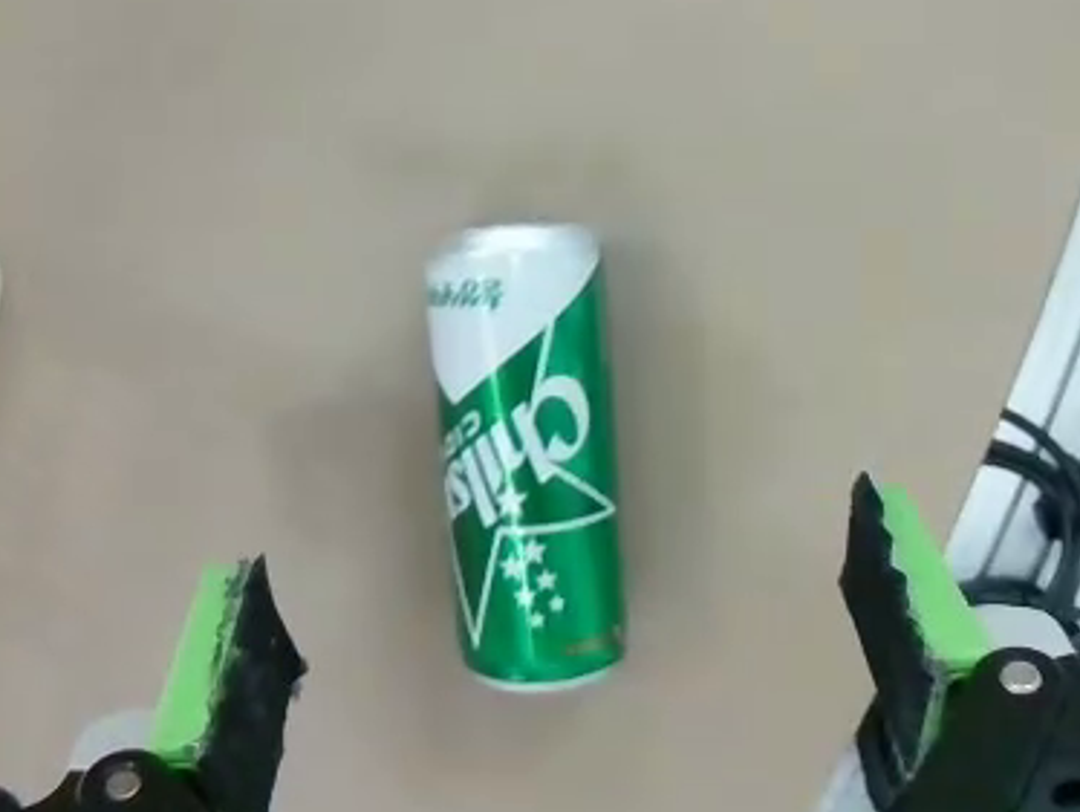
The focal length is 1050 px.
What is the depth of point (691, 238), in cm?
33.5
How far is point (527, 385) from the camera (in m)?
0.29
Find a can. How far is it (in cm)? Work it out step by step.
Location: (512, 290)
Endpoints: (510, 228), (543, 689)
Apparent size = sqrt((543 - 510)**2 + (689 - 228)**2) = 462 px
True size ~ 13.7 cm
Depth = focal length * true size / apparent size = 1050 * 13.7 / 462 = 31.1 cm
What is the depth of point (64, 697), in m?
0.34
